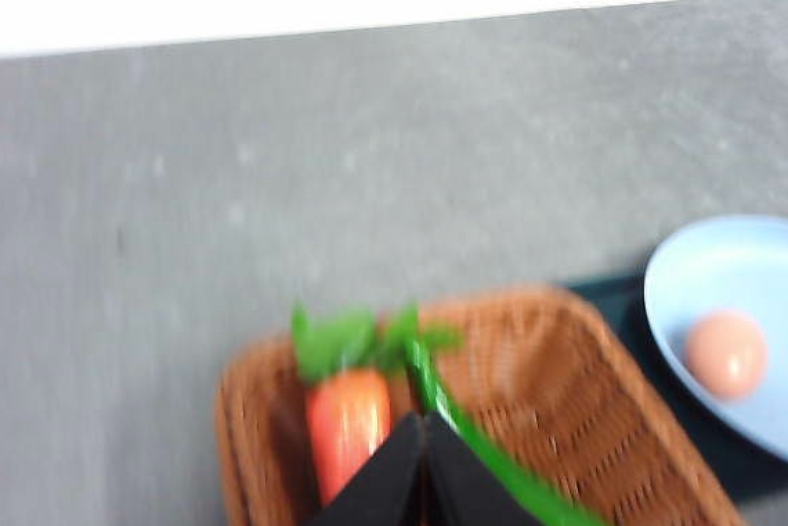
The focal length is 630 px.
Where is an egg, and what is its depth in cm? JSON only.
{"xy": [727, 353], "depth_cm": 35.8}
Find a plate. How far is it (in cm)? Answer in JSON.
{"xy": [780, 270], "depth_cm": 45.3}
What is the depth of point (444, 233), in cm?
46.9
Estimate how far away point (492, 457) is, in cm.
30.1
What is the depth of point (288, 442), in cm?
30.6
